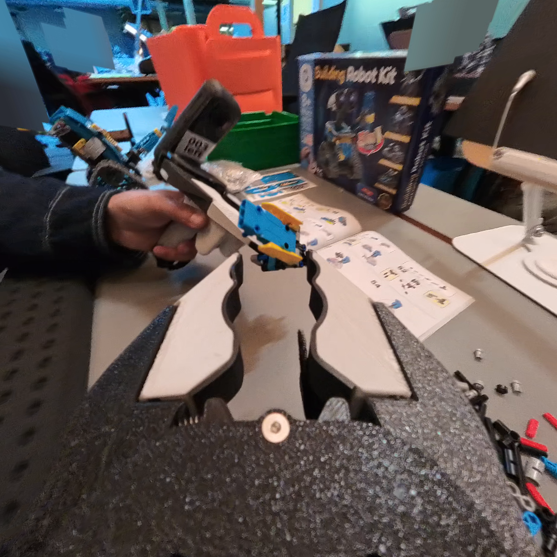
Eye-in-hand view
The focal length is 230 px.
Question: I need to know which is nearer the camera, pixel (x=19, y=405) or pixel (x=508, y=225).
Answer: Pixel (x=19, y=405)

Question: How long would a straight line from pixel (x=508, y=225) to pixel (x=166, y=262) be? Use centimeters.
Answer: 55.5 cm

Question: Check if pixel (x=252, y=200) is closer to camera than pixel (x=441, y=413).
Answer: No

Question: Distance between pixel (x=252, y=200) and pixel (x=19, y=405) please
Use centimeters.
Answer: 43.8 cm

